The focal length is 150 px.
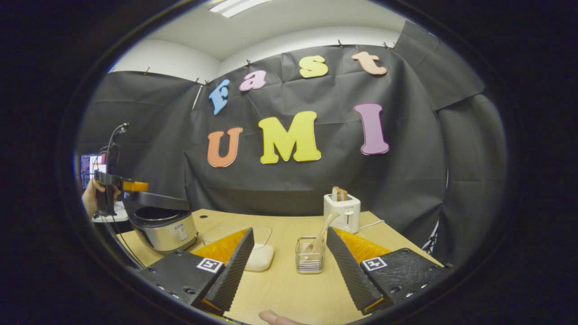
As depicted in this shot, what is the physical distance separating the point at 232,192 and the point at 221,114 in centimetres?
69.1

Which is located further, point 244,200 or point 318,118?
point 244,200

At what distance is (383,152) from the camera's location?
620 mm

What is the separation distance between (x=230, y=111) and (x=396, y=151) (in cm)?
114.8

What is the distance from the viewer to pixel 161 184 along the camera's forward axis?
858 millimetres

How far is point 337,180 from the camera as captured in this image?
72.9cm

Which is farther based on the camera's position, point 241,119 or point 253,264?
point 241,119

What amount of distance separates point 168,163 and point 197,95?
0.803 meters

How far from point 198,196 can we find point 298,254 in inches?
41.27

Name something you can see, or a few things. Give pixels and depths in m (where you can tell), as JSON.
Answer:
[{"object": "toaster", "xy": [342, 211]}, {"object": "wire chopstick holder", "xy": [309, 257]}, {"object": "rice", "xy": [257, 257], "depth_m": 0.354}, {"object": "wooden spoon", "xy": [321, 235]}]

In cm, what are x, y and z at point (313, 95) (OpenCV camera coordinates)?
(15.8, -54.0, 75.2)

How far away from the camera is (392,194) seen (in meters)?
0.641

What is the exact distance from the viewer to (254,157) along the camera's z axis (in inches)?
34.99

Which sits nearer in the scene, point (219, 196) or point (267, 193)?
point (267, 193)

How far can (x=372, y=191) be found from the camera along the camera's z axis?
0.692 m

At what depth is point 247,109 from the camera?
927 mm

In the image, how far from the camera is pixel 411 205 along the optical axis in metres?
0.574

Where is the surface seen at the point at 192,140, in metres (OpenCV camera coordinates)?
(-0.811, -0.350, 1.058)
